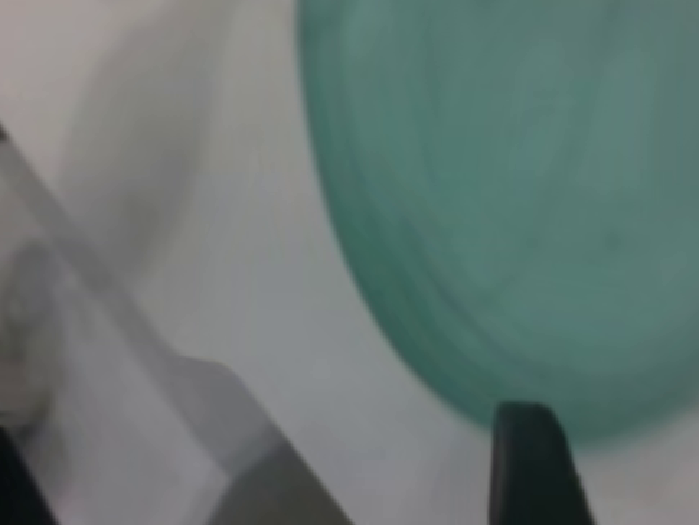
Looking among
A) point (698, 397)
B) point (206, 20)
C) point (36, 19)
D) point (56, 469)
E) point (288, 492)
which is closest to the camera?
point (698, 397)

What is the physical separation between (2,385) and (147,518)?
0.956 feet

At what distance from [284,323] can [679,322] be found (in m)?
0.187

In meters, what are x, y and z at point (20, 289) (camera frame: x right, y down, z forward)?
(-0.393, 0.032, 1.051)

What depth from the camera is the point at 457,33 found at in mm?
355

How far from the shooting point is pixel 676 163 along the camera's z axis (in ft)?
0.978

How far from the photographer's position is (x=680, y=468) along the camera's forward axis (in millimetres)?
295

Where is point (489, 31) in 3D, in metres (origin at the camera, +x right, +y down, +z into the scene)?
(0.055, -0.091, 0.345)

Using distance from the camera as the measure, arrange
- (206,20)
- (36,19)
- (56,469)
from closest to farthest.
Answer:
(206,20)
(36,19)
(56,469)

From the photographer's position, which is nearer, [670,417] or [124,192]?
[670,417]

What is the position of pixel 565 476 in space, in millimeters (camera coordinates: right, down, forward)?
(25, 25, 103)

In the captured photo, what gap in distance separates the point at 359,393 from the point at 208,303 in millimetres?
111

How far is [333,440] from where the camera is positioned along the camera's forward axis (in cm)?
39.2

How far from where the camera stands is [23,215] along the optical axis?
41.93 inches

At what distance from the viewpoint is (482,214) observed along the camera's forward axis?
34.4 cm

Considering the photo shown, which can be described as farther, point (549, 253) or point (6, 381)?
point (6, 381)

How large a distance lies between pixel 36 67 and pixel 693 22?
1.422 feet

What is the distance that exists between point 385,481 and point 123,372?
0.592m

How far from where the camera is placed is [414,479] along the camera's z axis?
1.189 feet

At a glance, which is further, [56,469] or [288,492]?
[56,469]

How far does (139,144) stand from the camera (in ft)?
1.654

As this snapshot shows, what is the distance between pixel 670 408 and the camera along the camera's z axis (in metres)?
0.298

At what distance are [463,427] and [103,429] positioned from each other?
0.655 meters
